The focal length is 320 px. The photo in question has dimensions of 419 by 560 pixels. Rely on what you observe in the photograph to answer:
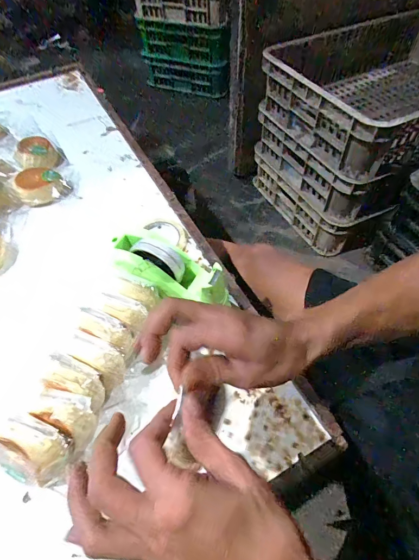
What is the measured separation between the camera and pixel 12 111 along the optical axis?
0.894m

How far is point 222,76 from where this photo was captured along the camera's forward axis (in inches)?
36.72

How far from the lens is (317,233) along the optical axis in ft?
2.889

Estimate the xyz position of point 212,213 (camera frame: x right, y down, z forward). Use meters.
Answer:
(0.009, -0.216, 1.025)

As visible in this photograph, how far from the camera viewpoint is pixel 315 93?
700 mm

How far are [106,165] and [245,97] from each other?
454mm

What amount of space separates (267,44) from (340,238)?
20.21 inches

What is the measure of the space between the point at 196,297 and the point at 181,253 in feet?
0.231

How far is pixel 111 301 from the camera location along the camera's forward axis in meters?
0.428

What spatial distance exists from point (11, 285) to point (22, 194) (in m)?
0.208

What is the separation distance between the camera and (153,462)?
0.188 meters

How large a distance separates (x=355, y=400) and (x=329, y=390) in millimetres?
32

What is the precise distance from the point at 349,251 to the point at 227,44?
64.0 cm

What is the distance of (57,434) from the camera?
340mm

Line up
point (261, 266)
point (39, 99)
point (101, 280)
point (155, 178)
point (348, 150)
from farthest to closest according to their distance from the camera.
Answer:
1. point (39, 99)
2. point (155, 178)
3. point (348, 150)
4. point (261, 266)
5. point (101, 280)

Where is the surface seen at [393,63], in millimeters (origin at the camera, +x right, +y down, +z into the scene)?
(527, -621, 907)

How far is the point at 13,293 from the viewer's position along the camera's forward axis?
1.815ft

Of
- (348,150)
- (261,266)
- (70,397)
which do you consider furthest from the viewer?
(348,150)

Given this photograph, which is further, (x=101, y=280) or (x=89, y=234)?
(x=89, y=234)

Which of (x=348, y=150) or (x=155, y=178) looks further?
(x=155, y=178)

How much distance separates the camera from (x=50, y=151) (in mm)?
735

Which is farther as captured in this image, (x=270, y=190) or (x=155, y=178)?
(x=270, y=190)

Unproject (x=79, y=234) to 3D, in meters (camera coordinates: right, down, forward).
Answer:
(-0.262, -0.092, 0.639)
